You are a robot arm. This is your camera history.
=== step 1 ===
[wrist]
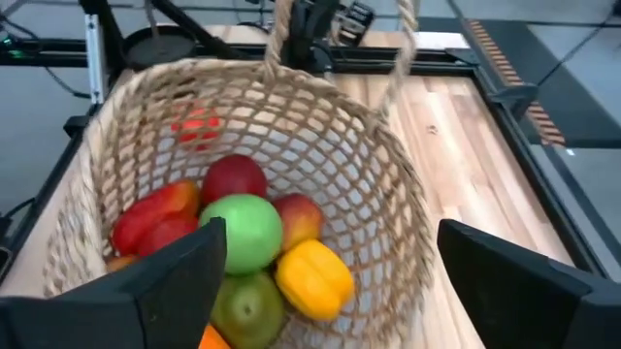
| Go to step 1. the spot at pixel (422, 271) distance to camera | 9 inches |
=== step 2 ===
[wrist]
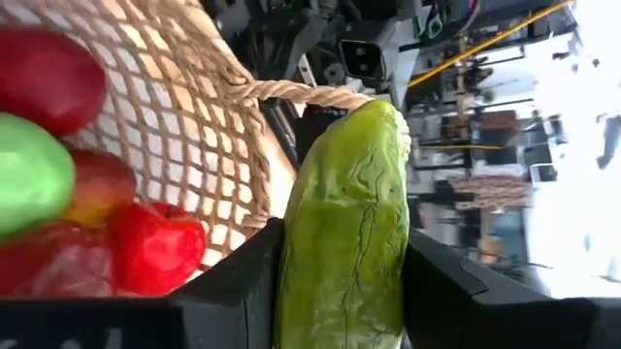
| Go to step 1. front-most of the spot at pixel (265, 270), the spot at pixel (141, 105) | The spot at pixel (141, 105) |
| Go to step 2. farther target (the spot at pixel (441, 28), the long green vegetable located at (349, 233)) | The spot at pixel (441, 28) |
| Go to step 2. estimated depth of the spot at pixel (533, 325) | 2 inches |
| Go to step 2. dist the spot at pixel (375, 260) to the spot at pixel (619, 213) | 199 inches |
